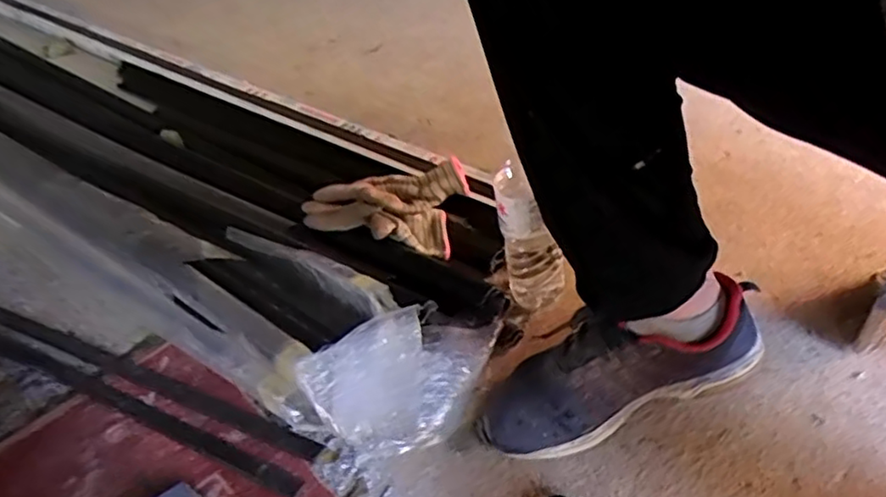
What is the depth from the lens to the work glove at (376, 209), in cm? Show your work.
Edge pixels: (302, 204), (449, 240)
True size parallel to the image plane ≈ 19.0 cm
Size in pixels = √((449 - 302)² + (240 - 204)²) = 151 px
Focal length ≈ 660 px
Distance from the camera = focal length × true size / size in pixels = 660 × 19.0 / 151 = 83.0 cm
